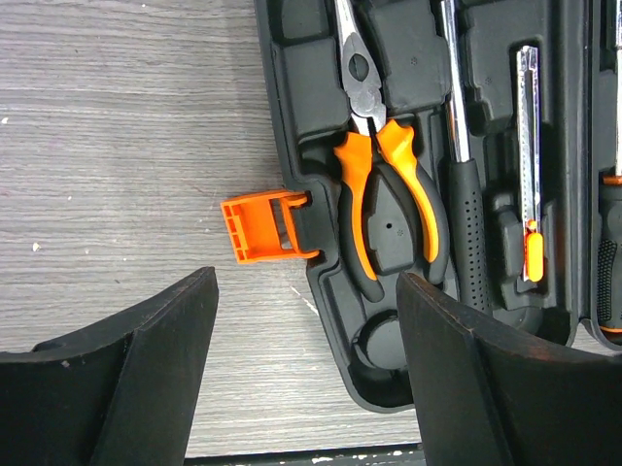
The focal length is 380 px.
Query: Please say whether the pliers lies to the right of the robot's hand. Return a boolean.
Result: true
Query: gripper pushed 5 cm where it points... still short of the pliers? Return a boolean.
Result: true
